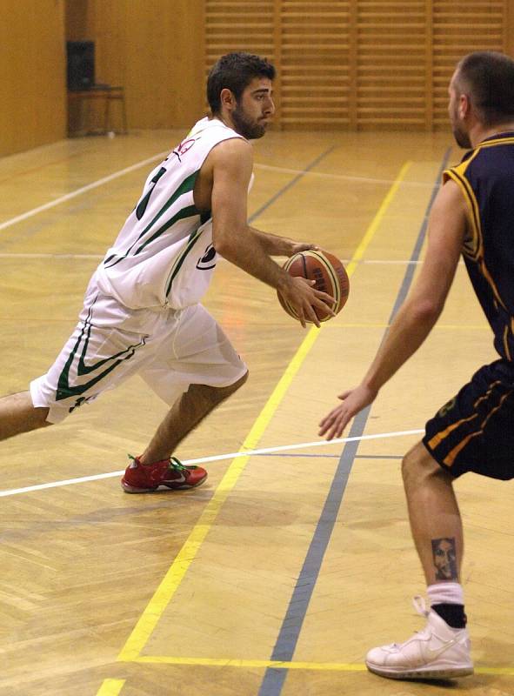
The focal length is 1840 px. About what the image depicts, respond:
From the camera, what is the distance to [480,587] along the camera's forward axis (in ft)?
18.3

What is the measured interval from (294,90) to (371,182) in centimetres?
1025

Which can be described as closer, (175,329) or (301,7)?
(175,329)

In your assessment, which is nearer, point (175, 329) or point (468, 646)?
point (468, 646)

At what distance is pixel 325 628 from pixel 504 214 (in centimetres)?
147

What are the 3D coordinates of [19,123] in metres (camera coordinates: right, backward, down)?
(-3.47, -26.86, -3.29)

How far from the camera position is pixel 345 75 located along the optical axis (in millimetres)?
31765

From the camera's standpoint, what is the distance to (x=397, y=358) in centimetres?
445

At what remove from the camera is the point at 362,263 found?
14562 millimetres

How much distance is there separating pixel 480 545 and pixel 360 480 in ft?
3.65

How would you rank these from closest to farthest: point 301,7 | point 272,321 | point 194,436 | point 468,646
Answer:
point 468,646, point 194,436, point 272,321, point 301,7

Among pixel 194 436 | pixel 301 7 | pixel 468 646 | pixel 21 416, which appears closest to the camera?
pixel 468 646

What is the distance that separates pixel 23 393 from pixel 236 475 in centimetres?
122

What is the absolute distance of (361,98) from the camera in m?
31.8

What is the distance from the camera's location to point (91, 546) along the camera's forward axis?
20.3 ft

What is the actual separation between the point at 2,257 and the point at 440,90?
17.6 m

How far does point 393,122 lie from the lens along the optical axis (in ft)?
104

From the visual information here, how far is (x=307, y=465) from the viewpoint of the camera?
7463 millimetres

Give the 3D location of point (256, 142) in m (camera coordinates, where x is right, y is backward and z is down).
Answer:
(-0.01, -28.82, -3.23)

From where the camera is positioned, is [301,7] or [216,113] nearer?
[216,113]

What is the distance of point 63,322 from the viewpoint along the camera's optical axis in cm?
1147

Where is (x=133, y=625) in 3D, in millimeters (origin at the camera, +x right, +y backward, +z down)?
(-350, -5209, 788)

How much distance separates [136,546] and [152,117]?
86.9 feet
